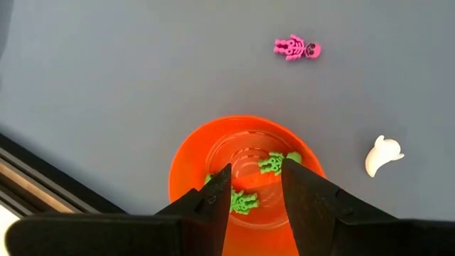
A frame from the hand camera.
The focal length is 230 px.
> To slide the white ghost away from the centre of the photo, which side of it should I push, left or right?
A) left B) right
A
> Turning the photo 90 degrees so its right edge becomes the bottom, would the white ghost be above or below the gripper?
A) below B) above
A
